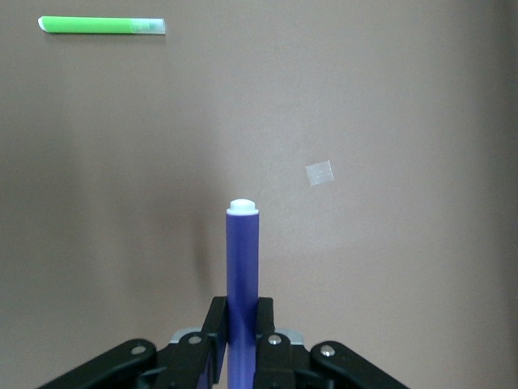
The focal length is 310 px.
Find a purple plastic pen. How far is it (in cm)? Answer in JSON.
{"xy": [241, 214], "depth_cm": 14.6}
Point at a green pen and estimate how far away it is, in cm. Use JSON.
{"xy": [54, 24], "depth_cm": 33.9}
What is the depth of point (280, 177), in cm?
36.7
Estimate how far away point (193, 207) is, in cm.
36.4
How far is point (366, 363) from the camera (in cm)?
10.3
